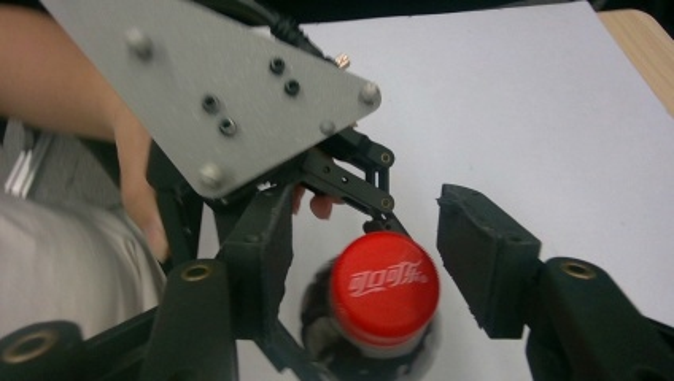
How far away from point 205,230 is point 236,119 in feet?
0.82

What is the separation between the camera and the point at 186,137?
0.310 feet

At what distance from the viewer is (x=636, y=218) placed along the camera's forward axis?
309 mm

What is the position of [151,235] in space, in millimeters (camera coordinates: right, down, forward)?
(-75, 19, 139)

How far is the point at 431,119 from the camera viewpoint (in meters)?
0.38

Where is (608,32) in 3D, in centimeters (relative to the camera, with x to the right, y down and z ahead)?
(34.2, -19.8, 43.2)

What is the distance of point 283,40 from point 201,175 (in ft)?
0.19

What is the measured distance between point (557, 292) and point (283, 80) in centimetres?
8.3

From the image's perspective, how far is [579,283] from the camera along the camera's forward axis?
6.3 centimetres

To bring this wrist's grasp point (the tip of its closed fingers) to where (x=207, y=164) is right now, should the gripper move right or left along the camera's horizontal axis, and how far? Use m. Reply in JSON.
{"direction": "left", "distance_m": 0.044}

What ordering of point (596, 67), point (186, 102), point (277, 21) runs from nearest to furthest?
point (186, 102) → point (277, 21) → point (596, 67)

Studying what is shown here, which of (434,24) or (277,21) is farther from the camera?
(434,24)

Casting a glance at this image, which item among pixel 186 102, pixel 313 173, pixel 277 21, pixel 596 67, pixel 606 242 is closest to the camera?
pixel 186 102

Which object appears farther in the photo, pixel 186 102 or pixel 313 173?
pixel 313 173

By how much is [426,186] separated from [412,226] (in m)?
0.04

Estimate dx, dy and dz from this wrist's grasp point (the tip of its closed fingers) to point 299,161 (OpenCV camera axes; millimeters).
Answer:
(-25, -20, 44)

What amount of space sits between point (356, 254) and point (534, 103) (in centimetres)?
36.8

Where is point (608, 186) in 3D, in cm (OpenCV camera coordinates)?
(25.8, -0.3, 32.5)

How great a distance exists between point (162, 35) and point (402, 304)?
0.10 meters

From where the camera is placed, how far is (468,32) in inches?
17.36

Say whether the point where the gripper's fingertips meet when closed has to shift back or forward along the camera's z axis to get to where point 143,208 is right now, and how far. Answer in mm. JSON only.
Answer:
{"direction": "forward", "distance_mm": 25}

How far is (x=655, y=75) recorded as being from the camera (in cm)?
41.3

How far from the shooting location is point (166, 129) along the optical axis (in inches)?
3.68

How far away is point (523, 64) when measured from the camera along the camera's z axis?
0.41 m

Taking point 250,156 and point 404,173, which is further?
point 404,173

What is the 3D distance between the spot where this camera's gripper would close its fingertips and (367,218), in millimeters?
211

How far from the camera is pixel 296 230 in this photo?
31.8cm
